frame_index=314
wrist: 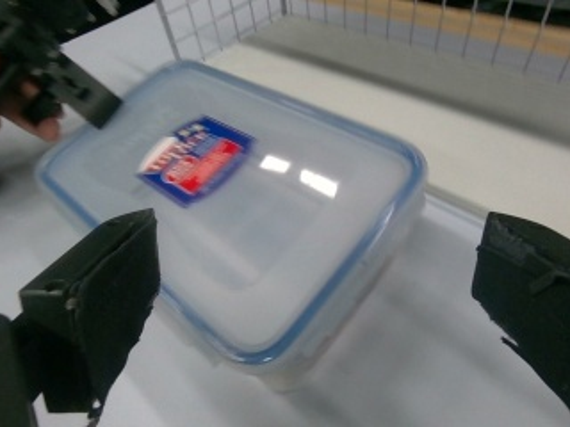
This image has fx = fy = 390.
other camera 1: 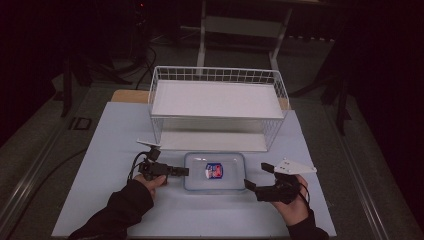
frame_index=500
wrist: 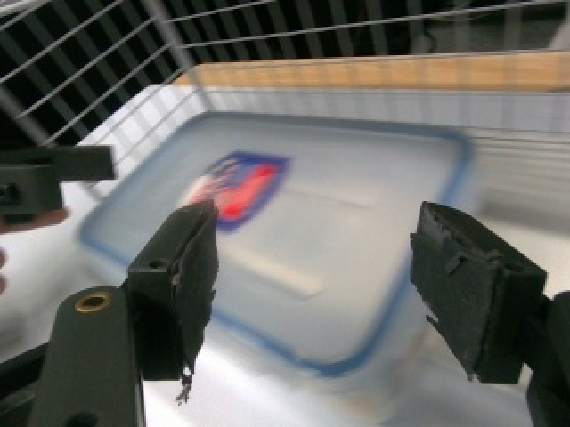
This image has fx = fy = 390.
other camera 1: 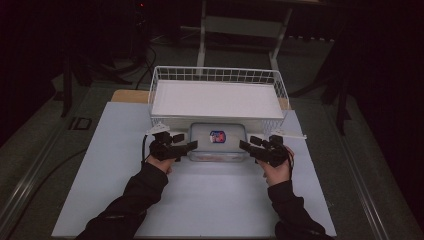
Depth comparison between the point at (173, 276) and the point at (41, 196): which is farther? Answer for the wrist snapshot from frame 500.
The point at (41, 196).

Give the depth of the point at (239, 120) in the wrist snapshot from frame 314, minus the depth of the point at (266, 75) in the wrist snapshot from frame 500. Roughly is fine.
-26 cm.

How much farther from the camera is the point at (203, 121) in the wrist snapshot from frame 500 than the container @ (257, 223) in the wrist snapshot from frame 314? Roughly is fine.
9 cm.

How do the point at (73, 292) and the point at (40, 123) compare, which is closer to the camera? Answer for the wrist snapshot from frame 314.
The point at (73, 292).

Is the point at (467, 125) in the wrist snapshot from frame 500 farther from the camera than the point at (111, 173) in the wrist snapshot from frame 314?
Yes.

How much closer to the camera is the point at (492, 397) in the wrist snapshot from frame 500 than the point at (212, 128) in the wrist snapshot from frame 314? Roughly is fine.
5 cm.

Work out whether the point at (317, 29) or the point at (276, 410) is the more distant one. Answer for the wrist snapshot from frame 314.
The point at (317, 29).

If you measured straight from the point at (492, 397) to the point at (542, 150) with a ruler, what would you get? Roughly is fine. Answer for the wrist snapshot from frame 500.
About 15 cm.

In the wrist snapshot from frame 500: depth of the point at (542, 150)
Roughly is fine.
About 23 cm.

